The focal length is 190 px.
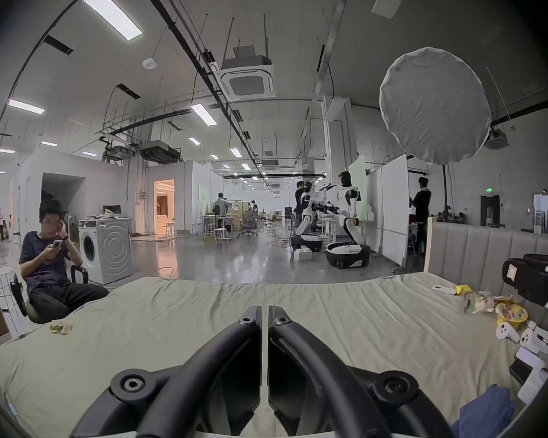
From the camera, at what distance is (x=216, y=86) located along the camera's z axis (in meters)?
3.542

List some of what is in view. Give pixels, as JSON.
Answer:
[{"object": "person", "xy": [48, 260]}]

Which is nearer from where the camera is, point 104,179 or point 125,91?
point 125,91

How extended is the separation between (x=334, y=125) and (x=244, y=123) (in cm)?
366.0

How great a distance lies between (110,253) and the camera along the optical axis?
5.667 ft

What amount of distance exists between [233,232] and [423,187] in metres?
5.958

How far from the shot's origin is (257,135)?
7786mm

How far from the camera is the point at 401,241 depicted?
2524 millimetres

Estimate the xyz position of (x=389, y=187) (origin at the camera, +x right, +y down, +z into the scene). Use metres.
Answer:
(2.089, -0.592, 2.974)

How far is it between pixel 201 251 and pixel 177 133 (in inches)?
211.24

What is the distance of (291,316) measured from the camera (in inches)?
26.23

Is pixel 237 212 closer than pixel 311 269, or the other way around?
pixel 311 269

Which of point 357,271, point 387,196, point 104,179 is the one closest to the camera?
point 357,271

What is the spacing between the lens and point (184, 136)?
22.440 ft

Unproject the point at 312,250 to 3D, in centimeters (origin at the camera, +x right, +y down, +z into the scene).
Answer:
(82.9, 68.2, 394.7)

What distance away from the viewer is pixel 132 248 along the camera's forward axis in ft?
13.916

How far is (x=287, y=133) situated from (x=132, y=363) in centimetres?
851.8

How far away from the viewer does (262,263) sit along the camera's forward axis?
10.728 feet
